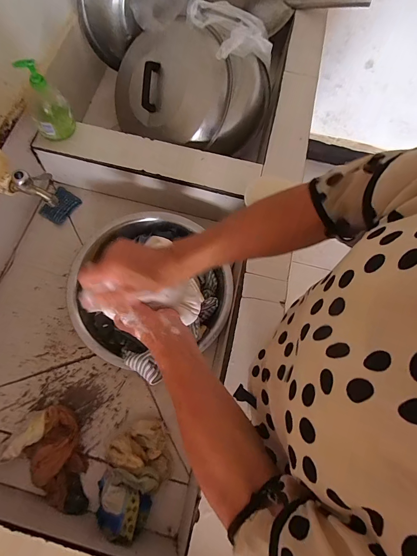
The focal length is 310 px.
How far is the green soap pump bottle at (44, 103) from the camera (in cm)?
65.9
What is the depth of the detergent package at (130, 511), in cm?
54.7
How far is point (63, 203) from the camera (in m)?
0.810
